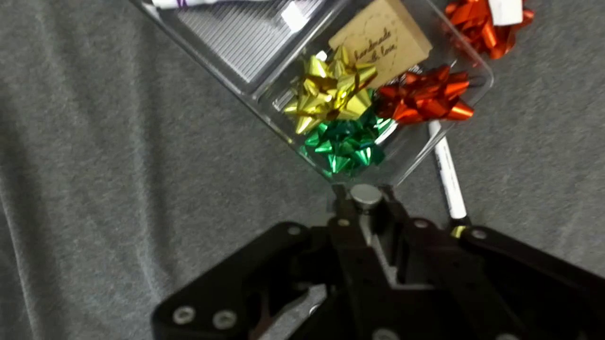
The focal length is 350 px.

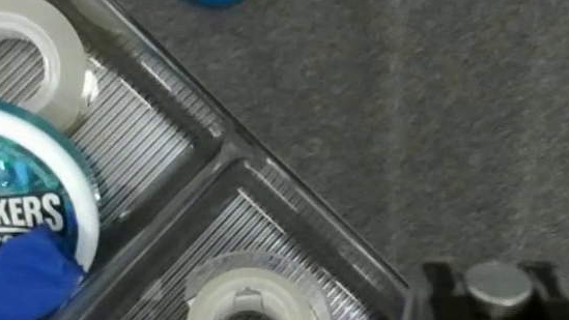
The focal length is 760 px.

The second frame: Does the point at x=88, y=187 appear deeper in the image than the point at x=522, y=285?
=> yes
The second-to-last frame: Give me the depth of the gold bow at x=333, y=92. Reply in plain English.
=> The z-distance from the camera to the gold bow at x=333, y=92 is 23.3cm.
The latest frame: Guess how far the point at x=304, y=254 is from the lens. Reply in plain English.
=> The camera's distance to the point at x=304, y=254 comes out to 30.4cm.
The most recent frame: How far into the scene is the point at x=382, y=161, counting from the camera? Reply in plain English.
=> The camera sees the point at x=382, y=161 at a depth of 31.3cm.
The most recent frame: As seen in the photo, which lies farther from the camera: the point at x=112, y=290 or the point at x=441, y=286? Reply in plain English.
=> Looking at the point at x=112, y=290 and the point at x=441, y=286, the one further back is the point at x=112, y=290.
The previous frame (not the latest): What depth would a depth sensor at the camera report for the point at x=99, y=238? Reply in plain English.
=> The distance between the lens and the point at x=99, y=238 is 28.6cm.
